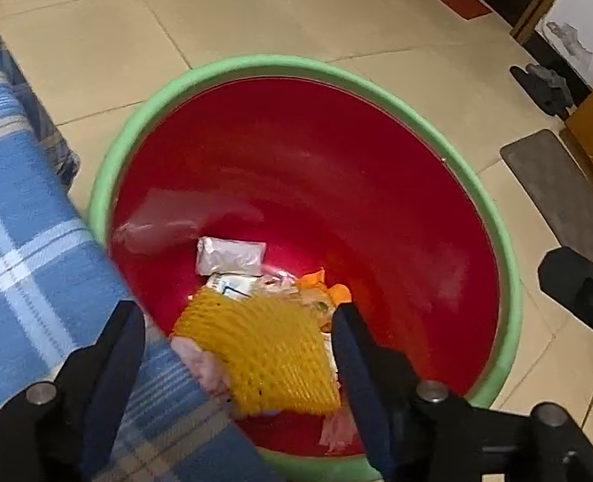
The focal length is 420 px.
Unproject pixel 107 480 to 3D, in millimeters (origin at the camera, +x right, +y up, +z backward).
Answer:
(-58, -80, -112)

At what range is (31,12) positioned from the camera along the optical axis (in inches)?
35.75

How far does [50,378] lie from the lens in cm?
12.0

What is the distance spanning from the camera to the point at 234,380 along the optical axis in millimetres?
346

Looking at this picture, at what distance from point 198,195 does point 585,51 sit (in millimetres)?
2152

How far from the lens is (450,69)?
139.6cm

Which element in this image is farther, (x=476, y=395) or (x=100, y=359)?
(x=476, y=395)

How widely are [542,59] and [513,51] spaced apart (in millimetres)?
222

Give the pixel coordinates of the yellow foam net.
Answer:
[266, 353]

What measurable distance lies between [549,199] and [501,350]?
4.114 ft

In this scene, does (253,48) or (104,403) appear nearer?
(104,403)

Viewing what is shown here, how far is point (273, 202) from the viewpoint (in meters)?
0.382

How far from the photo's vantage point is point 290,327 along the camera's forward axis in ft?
1.178

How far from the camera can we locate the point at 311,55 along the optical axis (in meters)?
1.154

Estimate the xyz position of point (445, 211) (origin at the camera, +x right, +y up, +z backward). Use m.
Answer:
(0.106, 0.019, -0.287)

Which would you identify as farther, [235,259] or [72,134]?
[72,134]

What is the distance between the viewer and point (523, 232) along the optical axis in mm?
1087

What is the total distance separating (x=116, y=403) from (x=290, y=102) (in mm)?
237
